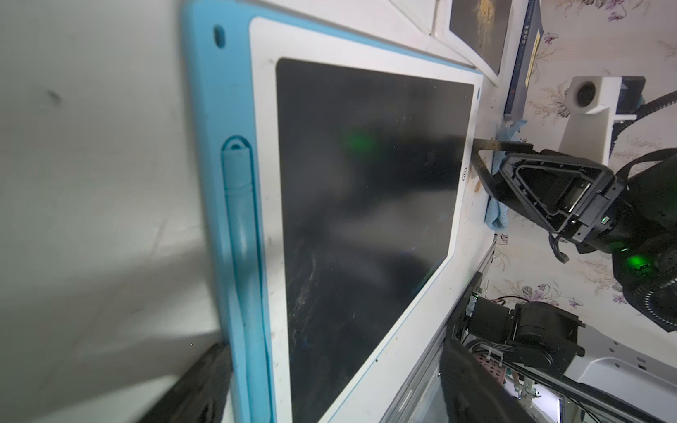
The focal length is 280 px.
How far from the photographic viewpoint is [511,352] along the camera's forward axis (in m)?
0.425

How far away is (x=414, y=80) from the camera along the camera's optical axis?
0.498 feet

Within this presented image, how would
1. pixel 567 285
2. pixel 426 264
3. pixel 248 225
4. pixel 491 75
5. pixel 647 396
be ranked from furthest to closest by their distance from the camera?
pixel 567 285 → pixel 647 396 → pixel 491 75 → pixel 426 264 → pixel 248 225

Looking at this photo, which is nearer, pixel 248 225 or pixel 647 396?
pixel 248 225

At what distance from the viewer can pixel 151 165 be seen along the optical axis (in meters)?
0.065

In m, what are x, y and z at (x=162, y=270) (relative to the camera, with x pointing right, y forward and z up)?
(-0.046, 0.074, -0.014)

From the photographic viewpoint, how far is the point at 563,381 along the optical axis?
1.249 ft

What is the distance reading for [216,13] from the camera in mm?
65

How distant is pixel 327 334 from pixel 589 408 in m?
0.438

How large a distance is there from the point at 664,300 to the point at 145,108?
1.408ft

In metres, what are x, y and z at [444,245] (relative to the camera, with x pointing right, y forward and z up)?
(0.113, 0.300, -0.034)

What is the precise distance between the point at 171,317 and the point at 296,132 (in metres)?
0.065

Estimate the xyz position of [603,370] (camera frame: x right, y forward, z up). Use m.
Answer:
(0.334, 0.360, -0.187)

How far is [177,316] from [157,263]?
17 mm

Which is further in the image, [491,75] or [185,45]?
[491,75]

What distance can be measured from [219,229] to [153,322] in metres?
0.027

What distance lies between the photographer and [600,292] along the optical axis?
65.0 centimetres

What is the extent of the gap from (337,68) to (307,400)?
0.484 feet

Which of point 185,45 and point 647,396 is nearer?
point 185,45

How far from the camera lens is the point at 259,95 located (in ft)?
0.267

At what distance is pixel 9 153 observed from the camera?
0.048 m

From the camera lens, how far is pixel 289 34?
0.268 ft

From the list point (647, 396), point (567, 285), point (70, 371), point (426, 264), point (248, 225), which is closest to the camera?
point (70, 371)
